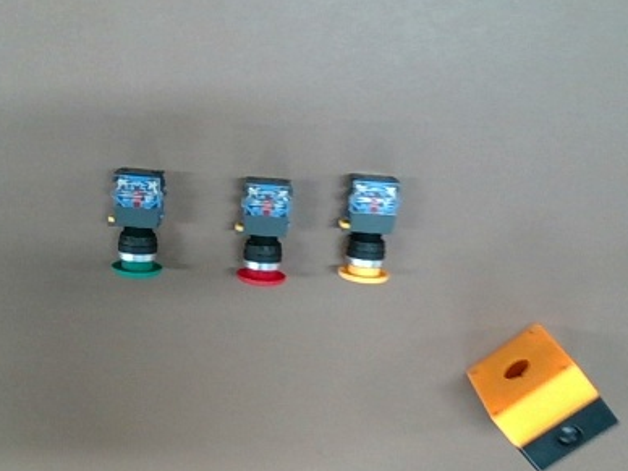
**Check whether the distance from the camera to the orange block at (x=541, y=397) is below 210 mm.**
no

**Has the spot at (x=437, y=149) got more than 800 mm of space between it and the camera?**
no

**Estimate the distance that separates the orange block at (x=541, y=397) and the spot at (x=437, y=149). Measure in millimetres. Roughly is fine.**
196 mm

**Tell me the distance between the spot at (x=617, y=81) and the spot at (x=135, y=216). Measure in millimetres. Roughly is fine.**
358 mm

**Distance from the spot at (x=402, y=60) to the spot at (x=44, y=67) (millimetres)? Roughly is fine.**
253 mm

**Find out if the spot at (x=481, y=34) is farther than 300 mm from the camera**
yes

